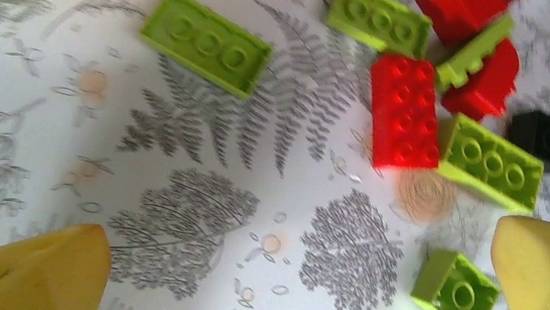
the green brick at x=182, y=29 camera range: 21 centimetres
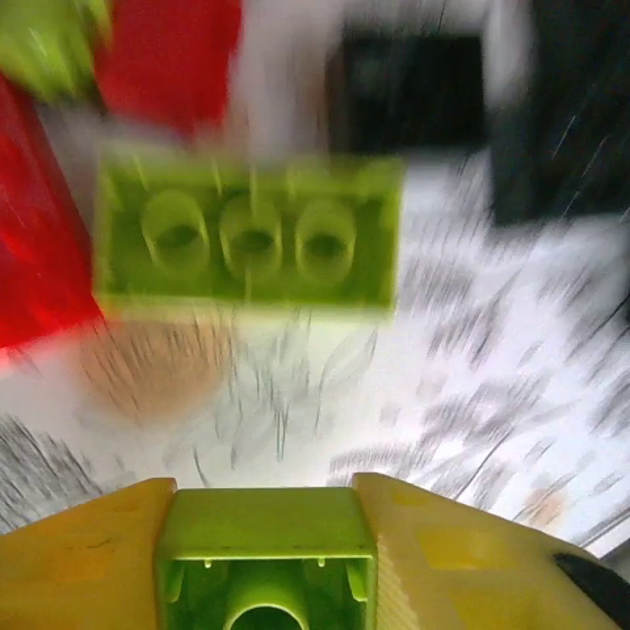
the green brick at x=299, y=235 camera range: 11 centimetres
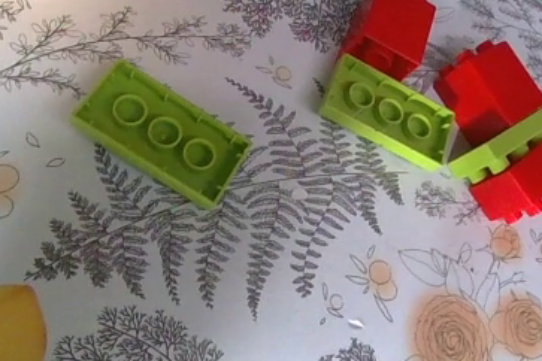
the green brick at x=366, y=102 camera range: 28 centimetres
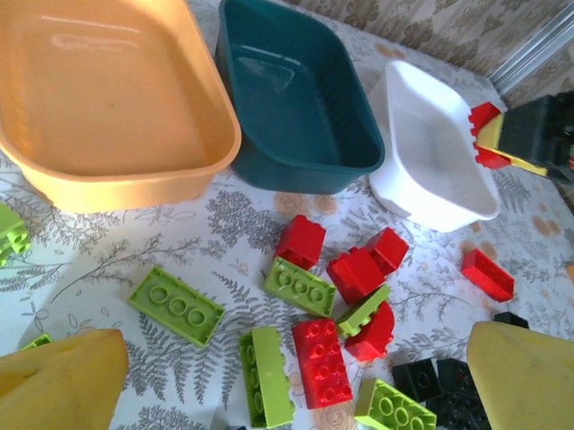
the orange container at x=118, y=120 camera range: 32 centimetres
